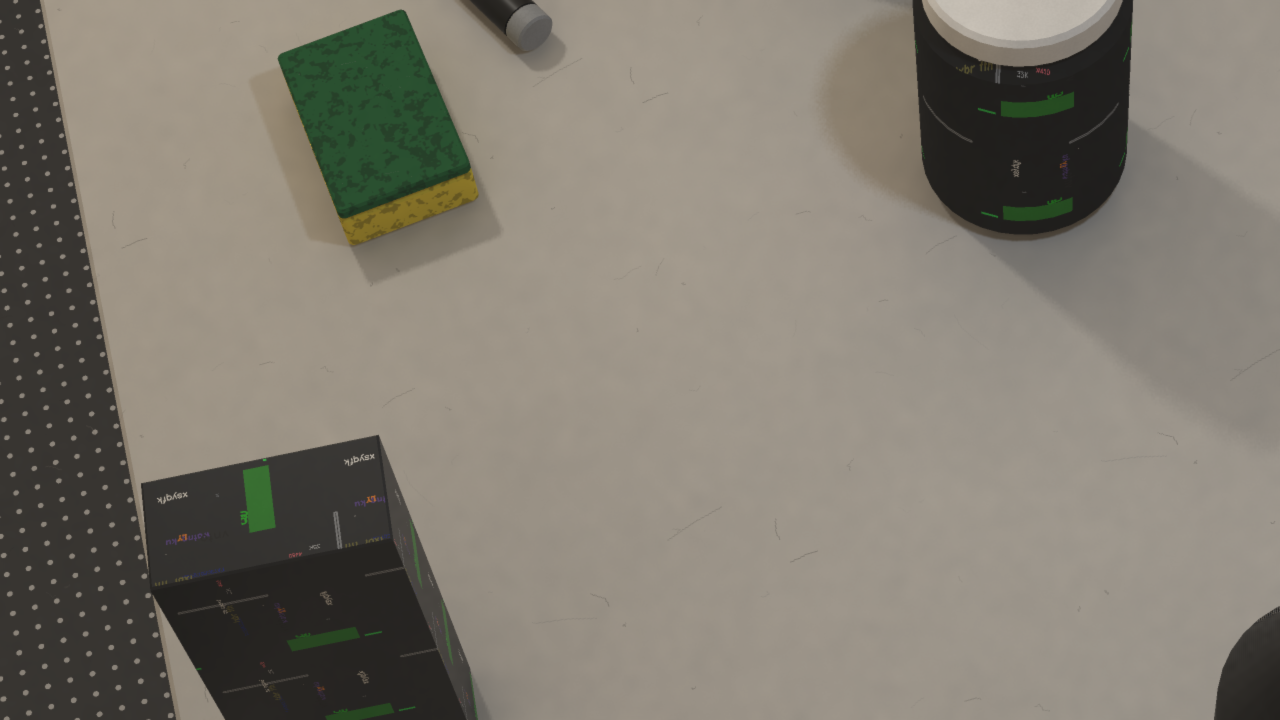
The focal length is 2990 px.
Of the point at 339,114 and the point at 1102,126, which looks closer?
the point at 1102,126

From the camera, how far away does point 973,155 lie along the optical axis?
1.141 m

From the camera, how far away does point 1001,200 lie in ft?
3.806

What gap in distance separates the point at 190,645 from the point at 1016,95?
364 millimetres

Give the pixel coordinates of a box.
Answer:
(305,589)

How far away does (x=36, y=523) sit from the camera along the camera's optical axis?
2.009 meters

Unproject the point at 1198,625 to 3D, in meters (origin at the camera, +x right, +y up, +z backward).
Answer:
(0.204, -0.097, -1.091)

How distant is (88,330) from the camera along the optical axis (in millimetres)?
2084

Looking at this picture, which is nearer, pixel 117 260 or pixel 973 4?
pixel 973 4

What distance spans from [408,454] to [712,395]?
0.121 meters

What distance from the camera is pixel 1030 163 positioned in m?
1.136

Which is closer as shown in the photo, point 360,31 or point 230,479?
point 230,479

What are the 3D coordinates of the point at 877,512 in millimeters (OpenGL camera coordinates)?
(90, -58, -1130)

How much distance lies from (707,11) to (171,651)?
35.3cm

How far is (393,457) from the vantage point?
3.828 ft

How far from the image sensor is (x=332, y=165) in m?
1.209

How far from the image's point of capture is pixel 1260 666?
0.853 meters

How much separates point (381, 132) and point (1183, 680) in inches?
15.37
